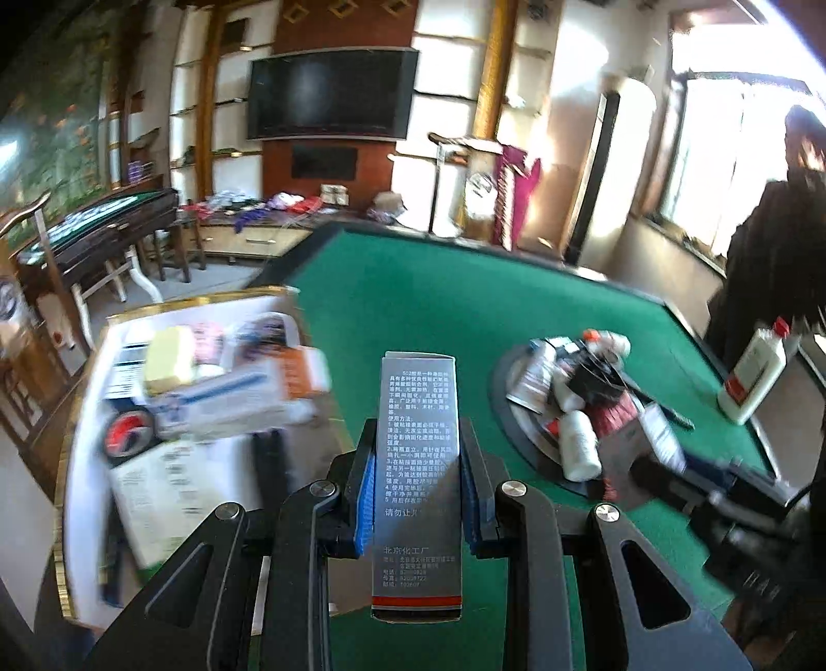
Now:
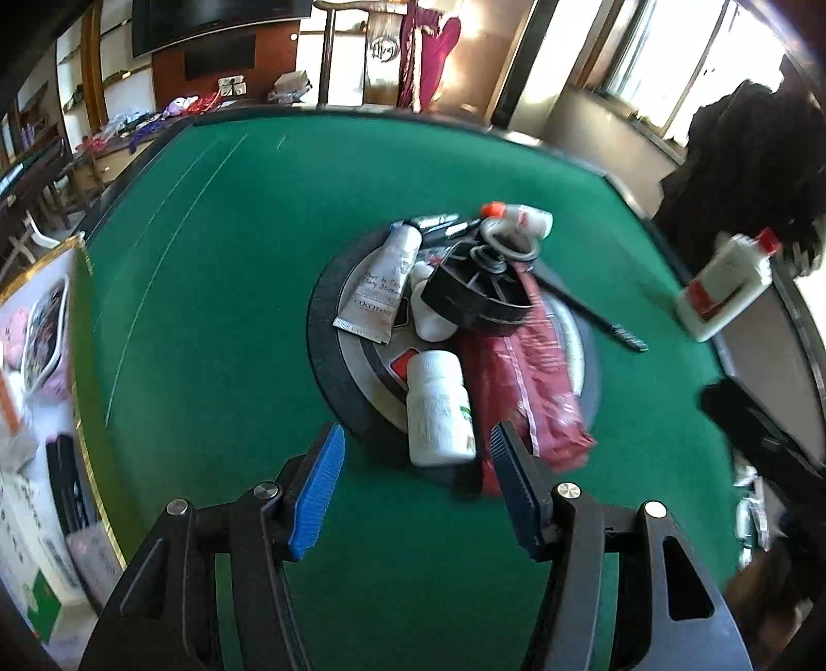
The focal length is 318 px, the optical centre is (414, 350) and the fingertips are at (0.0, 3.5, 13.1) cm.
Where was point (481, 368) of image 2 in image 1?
[599, 427]
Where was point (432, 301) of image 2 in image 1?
[573, 385]
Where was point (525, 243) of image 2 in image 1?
[615, 359]
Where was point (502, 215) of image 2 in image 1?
[597, 339]
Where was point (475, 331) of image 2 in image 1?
[594, 405]
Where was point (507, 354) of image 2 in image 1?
[612, 419]
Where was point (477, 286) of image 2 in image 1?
[598, 376]
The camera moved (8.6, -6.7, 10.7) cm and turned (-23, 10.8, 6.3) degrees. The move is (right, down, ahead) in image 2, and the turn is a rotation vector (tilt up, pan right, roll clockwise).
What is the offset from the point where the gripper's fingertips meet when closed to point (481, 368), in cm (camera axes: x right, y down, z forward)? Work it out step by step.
In image 1: (599, 427)
Lens distortion: too large to triangulate
Depth ≈ 18.3 cm
Right of the camera = (x − centre x) × depth / focal length = (481 − 414) × 18.3 / 318 = 3.9 cm
Down from the camera = (y − centre y) × depth / focal length = (368 − 350) × 18.3 / 318 = 1.0 cm
Offset = (right, down, depth) − fingertips = (3.9, 1.0, 18.3) − (0.0, 3.5, 13.1) = (3.9, -2.5, 5.2) cm
Between the fingers? no
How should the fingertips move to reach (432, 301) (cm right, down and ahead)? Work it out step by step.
In image 1: (573, 385)
Lens distortion: too large to triangulate
Depth ≈ 18.1 cm
Right of the camera = (x − centre x) × depth / focal length = (432 − 414) × 18.1 / 318 = 1.0 cm
Down from the camera = (y − centre y) × depth / focal length = (301 − 350) × 18.1 / 318 = -2.8 cm
Offset = (right, down, depth) − fingertips = (1.0, -2.8, 18.1) − (0.0, 3.5, 13.1) = (1.0, -6.3, 5.0) cm
Between the fingers? no
